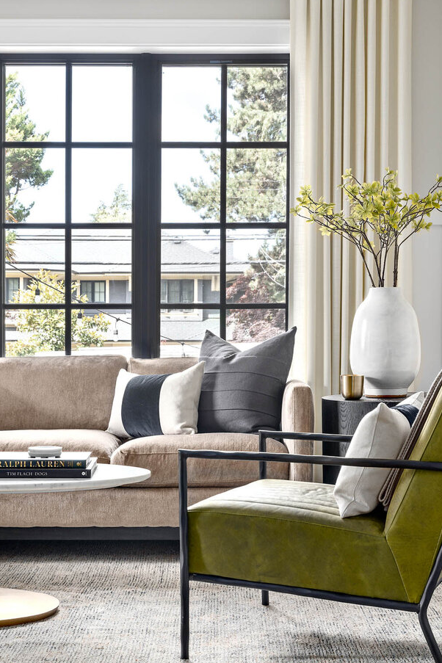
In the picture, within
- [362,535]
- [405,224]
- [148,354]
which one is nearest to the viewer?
[362,535]

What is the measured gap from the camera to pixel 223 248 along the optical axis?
4449mm

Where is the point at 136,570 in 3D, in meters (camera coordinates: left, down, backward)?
(0.33, 0.93, -3.14)

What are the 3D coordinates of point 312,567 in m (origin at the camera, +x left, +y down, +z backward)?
(-0.24, 0.63, -2.13)

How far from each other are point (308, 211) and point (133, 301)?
108 cm

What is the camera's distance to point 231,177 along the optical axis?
4453 mm

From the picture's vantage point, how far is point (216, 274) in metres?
4.46

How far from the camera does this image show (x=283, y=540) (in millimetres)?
2159

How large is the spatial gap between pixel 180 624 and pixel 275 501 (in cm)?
44

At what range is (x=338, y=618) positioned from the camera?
8.43 feet

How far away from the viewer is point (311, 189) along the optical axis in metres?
4.25

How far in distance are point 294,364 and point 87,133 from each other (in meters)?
1.69

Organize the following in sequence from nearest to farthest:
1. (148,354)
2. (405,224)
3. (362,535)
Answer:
(362,535) < (405,224) < (148,354)

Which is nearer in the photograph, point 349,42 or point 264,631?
point 264,631

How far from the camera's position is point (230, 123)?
4.45m

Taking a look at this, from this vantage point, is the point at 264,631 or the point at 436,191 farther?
the point at 436,191

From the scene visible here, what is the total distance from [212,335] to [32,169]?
1.38 meters

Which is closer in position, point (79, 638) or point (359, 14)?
point (79, 638)

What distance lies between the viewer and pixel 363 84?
4.24m

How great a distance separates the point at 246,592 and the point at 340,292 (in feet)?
6.07

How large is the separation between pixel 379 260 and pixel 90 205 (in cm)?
161

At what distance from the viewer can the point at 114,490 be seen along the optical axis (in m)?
3.31

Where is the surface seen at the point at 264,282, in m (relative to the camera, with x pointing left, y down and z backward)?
(-0.24, -0.27, -4.46)
